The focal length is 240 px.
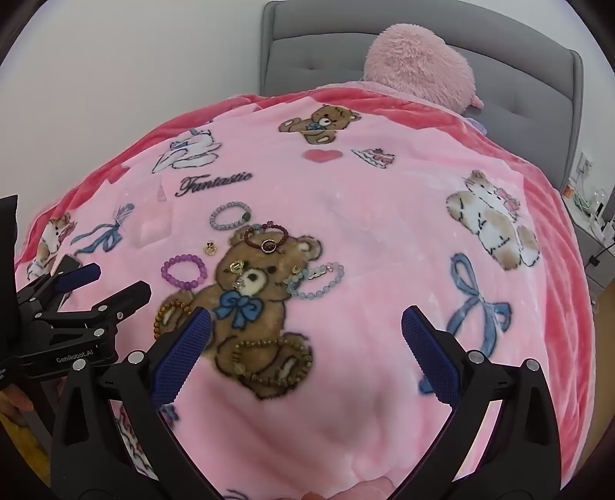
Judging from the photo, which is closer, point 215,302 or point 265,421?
point 265,421

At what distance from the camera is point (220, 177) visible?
0.440 m

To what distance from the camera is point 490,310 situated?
0.733 ft

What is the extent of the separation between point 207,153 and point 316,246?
0.378 m

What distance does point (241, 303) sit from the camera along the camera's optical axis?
0.847 ft

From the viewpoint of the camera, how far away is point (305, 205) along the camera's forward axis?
373 mm

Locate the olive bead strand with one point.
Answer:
(273,360)

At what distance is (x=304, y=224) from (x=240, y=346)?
195 mm

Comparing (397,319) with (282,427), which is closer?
(282,427)

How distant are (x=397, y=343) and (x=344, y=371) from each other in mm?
60

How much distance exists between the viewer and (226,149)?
520 mm

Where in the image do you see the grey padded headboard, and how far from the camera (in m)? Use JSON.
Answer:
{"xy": [308, 39], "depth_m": 0.808}

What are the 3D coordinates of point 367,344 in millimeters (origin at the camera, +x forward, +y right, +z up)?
(213, 61, -100)

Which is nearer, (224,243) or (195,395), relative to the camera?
(195,395)

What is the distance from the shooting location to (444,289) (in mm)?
247

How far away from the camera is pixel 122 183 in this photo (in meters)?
0.481

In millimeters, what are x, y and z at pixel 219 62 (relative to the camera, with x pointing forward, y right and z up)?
(819, -406, 849)

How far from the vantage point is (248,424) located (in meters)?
0.163

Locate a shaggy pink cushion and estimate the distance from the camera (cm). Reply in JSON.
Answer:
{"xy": [419, 65], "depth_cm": 53.8}

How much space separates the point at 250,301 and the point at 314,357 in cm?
9.7
